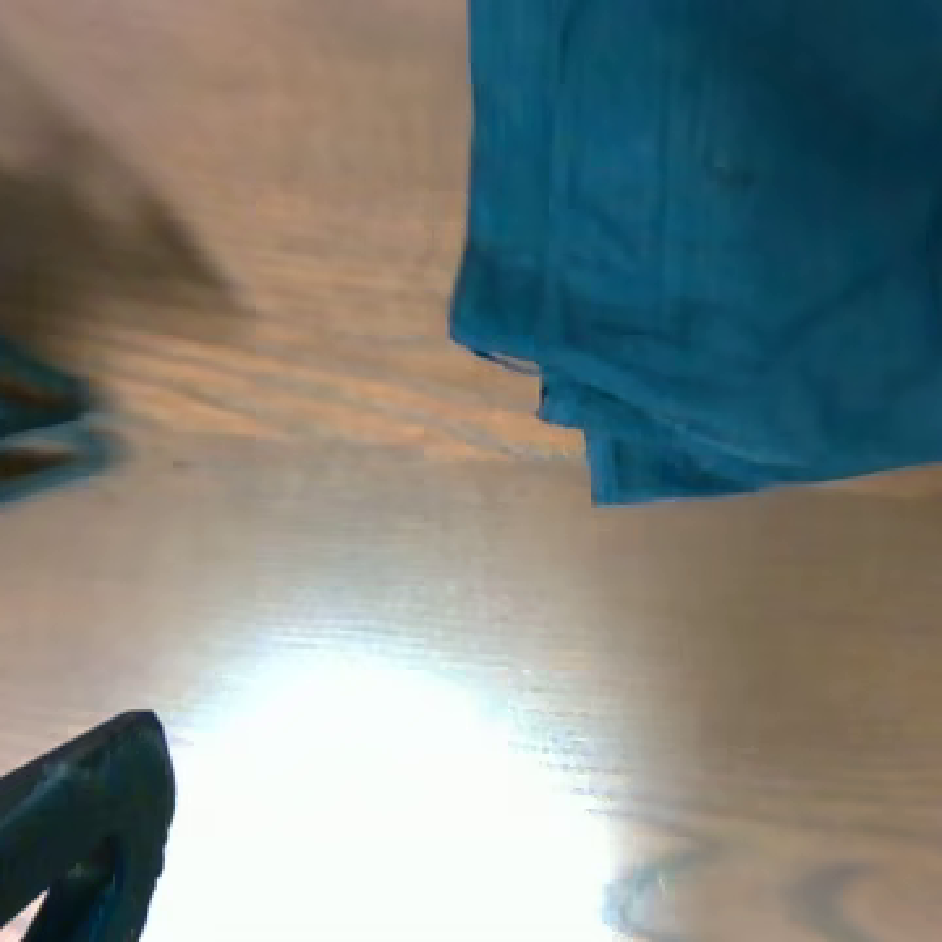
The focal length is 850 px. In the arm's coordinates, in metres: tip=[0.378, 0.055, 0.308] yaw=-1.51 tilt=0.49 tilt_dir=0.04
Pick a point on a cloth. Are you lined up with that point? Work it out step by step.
Cloth: at (767, 276)
Going straight down, the gripper lands at: (578, 581)
Error right in the image ≈ 0.081 m
Error up in the image ≈ 0.136 m
Image right, in the arm's axes = (cos(yaw), sin(yaw)) = (cos(-1.51), sin(-1.51)) = (0.061, -0.998)
Image up, in the arm's axes = (-sin(yaw), cos(yaw)) = (0.998, 0.061)
Move = error right × image right + error up × image up = 0.081 × (0.061, -0.998) + 0.136 × (0.998, 0.061) = (0.141, -0.073) m
New position = tip + move = (0.378, 0.055) + (0.141, -0.073) = (0.519, -0.018) m
Length of the move = √(0.141² + (-0.073)²) = 0.159 m
Lined up (within 0.02 m)? 0.159 ≥ 0.02, so no
